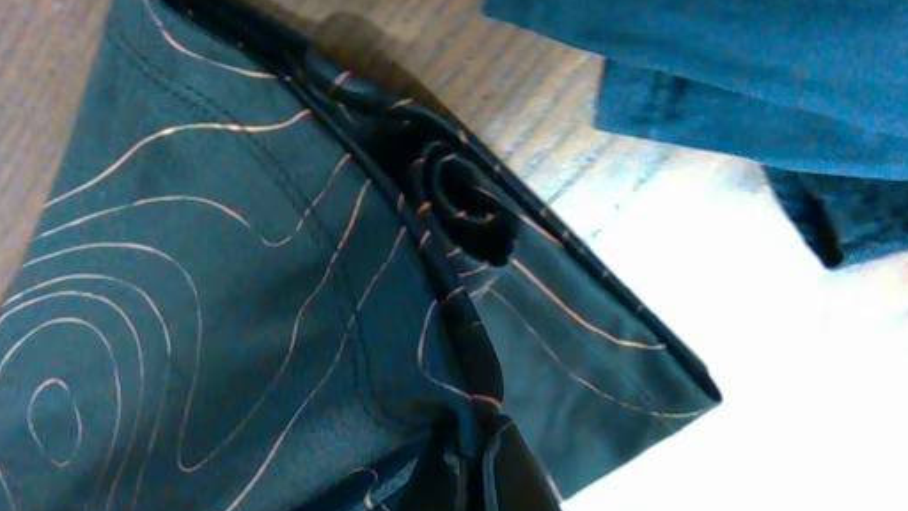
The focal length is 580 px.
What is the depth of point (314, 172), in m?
0.154
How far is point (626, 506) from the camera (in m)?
0.202
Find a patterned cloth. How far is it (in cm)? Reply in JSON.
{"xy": [309, 298], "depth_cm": 16.6}
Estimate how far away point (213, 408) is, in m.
0.185
